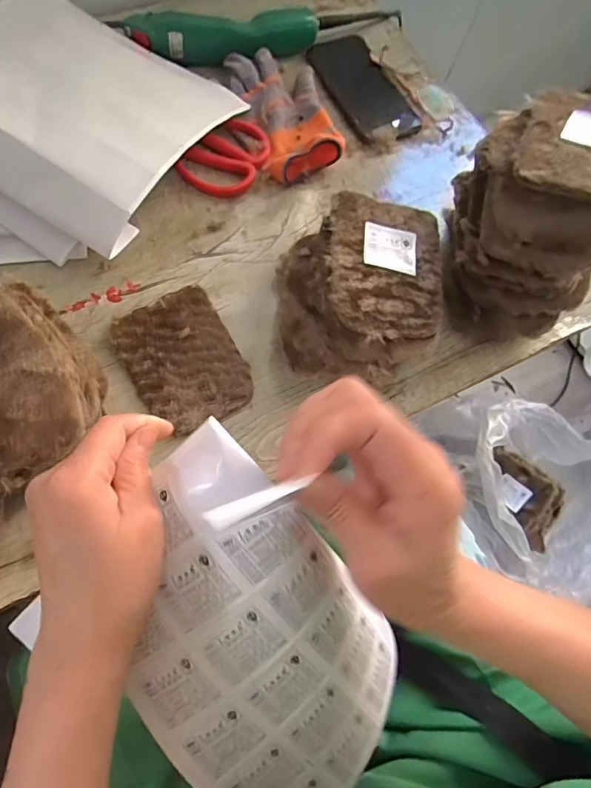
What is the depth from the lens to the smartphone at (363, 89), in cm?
55.3
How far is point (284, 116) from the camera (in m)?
0.503
